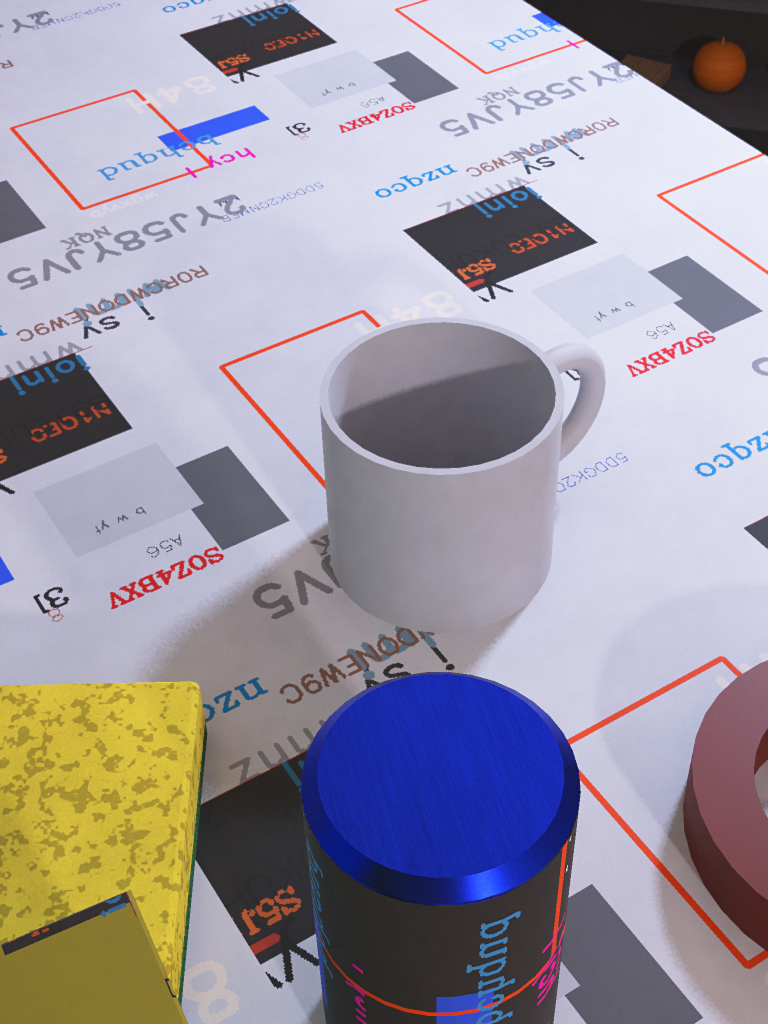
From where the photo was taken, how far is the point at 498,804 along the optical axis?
0.34 m

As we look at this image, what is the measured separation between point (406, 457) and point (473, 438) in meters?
0.03

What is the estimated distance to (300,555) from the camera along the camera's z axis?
1.871 ft

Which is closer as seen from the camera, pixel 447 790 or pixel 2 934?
pixel 447 790

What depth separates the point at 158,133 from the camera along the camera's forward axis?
0.80m

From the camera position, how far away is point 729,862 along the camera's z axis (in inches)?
17.41

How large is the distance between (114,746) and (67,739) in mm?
16

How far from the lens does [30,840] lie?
450 mm

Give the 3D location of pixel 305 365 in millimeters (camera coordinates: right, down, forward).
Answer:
(-34, -64, 653)

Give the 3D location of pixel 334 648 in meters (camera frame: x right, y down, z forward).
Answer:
(-0.018, 0.049, 0.537)

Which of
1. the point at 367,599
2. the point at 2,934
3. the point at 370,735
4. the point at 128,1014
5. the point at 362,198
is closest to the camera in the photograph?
the point at 128,1014

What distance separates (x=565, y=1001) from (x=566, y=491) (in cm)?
21.8

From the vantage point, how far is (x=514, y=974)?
0.36m

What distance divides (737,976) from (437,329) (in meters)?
0.24

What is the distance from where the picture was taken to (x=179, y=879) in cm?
44.1

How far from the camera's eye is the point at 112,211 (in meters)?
0.74

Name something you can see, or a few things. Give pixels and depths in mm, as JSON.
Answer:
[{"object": "can", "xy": [440, 853], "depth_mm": 333}]

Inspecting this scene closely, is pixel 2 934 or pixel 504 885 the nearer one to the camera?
pixel 504 885
